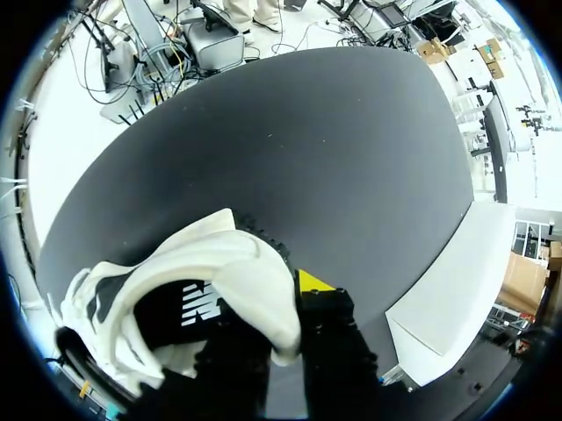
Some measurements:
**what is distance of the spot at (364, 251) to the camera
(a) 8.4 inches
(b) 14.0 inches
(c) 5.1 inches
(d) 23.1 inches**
a

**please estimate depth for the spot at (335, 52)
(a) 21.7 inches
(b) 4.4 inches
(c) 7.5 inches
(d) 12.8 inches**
c

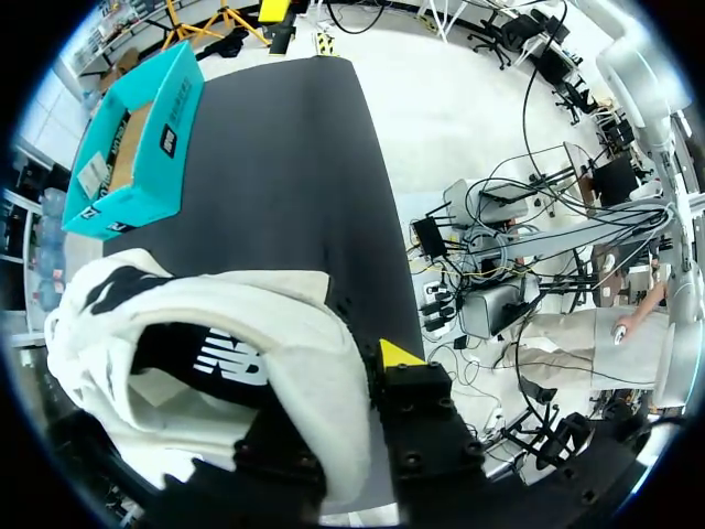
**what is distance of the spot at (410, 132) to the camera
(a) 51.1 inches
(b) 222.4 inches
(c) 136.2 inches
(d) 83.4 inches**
a

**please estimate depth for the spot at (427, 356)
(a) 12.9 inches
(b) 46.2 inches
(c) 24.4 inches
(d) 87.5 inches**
b

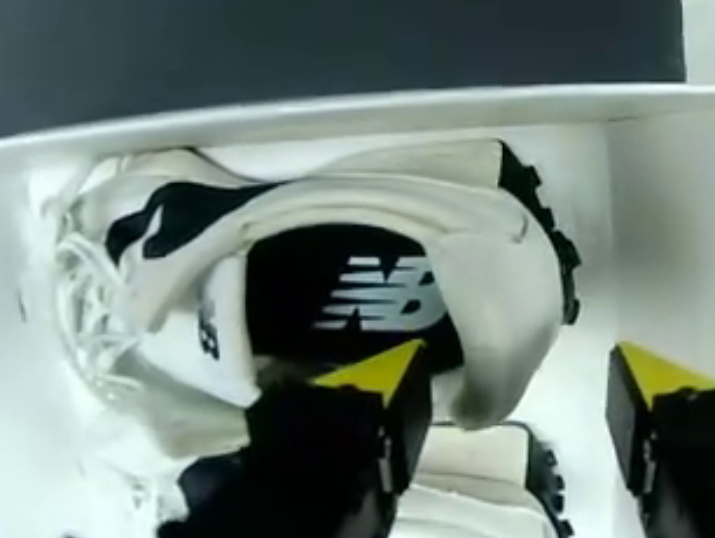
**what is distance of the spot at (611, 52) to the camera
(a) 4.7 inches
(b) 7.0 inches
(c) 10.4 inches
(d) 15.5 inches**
b

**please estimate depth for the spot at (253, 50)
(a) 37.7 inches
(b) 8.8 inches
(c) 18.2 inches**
b

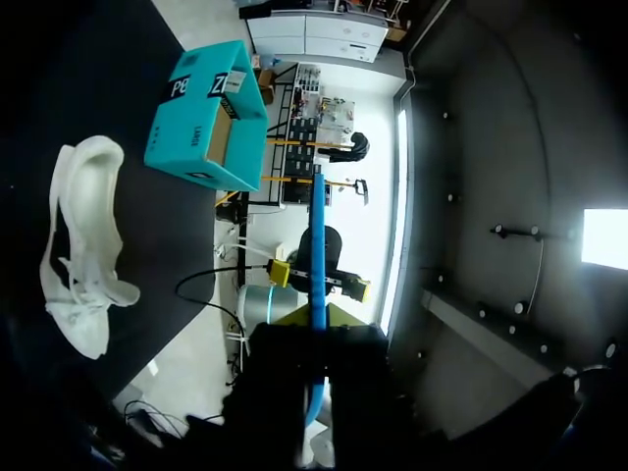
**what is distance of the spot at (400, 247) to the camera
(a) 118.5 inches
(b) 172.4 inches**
a

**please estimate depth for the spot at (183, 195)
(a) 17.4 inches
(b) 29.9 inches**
a

